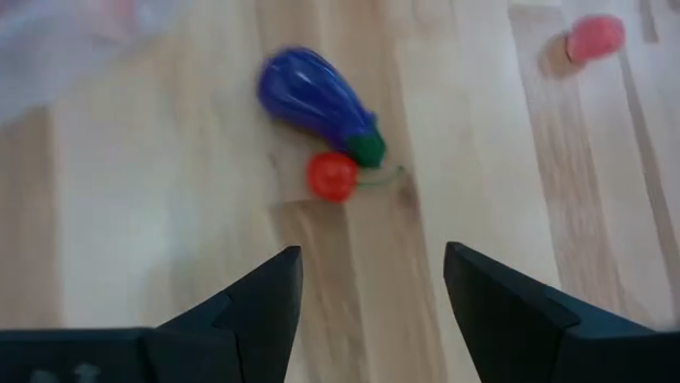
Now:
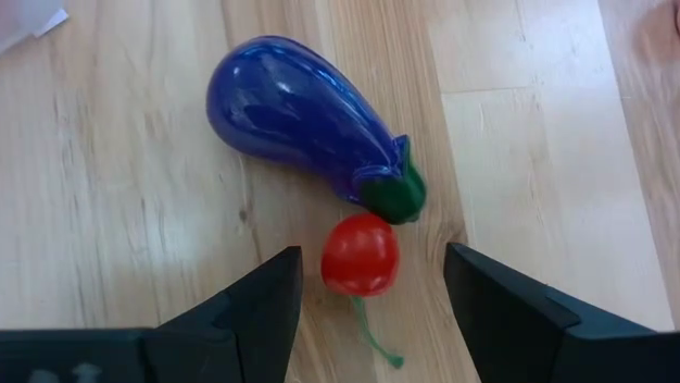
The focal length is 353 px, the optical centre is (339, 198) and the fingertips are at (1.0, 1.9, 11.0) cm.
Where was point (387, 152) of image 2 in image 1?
[363, 120]
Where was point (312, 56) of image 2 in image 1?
[320, 59]
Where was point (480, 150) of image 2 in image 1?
[427, 127]
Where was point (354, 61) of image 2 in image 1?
[346, 61]
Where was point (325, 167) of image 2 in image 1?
[325, 127]
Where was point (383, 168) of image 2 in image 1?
[360, 128]
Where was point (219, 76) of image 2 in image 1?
[265, 71]
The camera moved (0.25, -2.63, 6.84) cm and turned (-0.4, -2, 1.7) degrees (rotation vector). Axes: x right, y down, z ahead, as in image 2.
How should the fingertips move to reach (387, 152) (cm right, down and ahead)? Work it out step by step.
In image 1: (363, 120)
Lens distortion: small
With the camera's turn undone = (363, 120) rotated by (0.4, 2, -1.7) degrees = (373, 116)
Shift in y = 116 - 152 = -36 px
Pixels from centre = 116 - 198 = -82 px
Depth = (focal length * move down - pixels from centre * move ahead) / shift = (353 * (-2.63) - (-82) * 6.84) / (-36) = (-928.39 - (-560.88)) / (-36) = -367.51 / (-36) = 10.2 cm
Right of the camera = (x - centre x) * depth / focal length = (387 - 339) * 10.2 / 353 = 1.4 cm
Down from the camera = (y - centre y) * depth / focal length = (152 - 198) * 10.2 / 353 = -1.3 cm
Offset = (right, down, depth) - fingertips = (1.4, -1.3, 10.2) - (1.0, 1.9, 11.0) = (0.4, -3.2, -0.8) cm
Would the fingertips close on that exact spot? no
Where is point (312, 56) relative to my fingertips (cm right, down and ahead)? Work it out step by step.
In image 1: (320, 59)
Lens distortion: small
With the camera's turn undone = (320, 59) rotated by (0.4, 2, -1.7) degrees = (328, 57)
Shift in x = 328 - 312 = 16 px
Pixels from centre = 328 - 339 = -11 px
Depth = (focal length * move right - pixels from centre * move ahead) / shift = (353 * 0.25 - (-11) * 6.84) / 16 = (88.25 - (-75.24)) / 16 = 163.49 / 16 = 10.2 cm
Right of the camera = (x - centre x) * depth / focal length = (312 - 339) * 10.2 / 353 = -0.8 cm
Down from the camera = (y - centre y) * depth / focal length = (56 - 198) * 10.2 / 353 = -4.1 cm
Offset = (right, down, depth) - fingertips = (-0.8, -4.1, 10.2) - (1.0, 1.9, 11.0) = (-1.8, -6.0, -0.8) cm
Would the fingertips close on that exact spot? no
